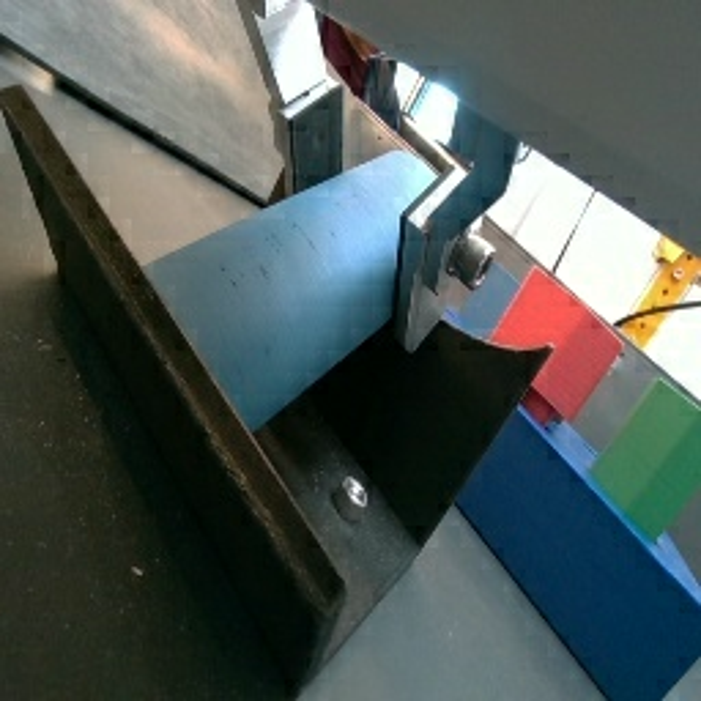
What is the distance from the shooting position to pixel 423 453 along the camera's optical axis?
0.15m

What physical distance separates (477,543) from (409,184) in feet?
0.45

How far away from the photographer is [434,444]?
15.0cm

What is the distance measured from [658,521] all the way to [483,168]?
0.19m

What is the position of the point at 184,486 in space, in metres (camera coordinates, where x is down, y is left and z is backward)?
(0.023, 0.035, -0.096)

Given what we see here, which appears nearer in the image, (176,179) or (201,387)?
(201,387)

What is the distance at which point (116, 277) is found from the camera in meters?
0.08

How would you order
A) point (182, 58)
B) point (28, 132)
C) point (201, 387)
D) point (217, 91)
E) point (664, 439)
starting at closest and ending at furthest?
1. point (201, 387)
2. point (28, 132)
3. point (664, 439)
4. point (182, 58)
5. point (217, 91)

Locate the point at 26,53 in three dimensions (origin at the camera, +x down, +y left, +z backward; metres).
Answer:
(-0.127, 0.180, -0.242)

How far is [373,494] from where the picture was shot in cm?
15.5

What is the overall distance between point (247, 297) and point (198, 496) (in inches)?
1.37

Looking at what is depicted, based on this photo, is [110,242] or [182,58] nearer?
[110,242]

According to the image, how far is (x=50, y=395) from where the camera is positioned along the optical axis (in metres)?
0.10

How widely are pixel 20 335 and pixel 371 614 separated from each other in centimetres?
10.8

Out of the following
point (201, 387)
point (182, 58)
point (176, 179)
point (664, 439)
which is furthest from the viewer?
point (182, 58)

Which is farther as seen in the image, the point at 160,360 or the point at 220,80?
the point at 220,80

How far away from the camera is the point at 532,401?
23.3cm

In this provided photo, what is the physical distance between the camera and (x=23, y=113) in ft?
0.33

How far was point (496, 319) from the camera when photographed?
38.4 cm

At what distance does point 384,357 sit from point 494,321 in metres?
0.26

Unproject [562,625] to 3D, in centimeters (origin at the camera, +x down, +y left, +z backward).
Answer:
(9.5, -10.1, -19.5)

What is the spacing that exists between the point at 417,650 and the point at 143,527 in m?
0.08

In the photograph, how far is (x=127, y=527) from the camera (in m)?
0.09
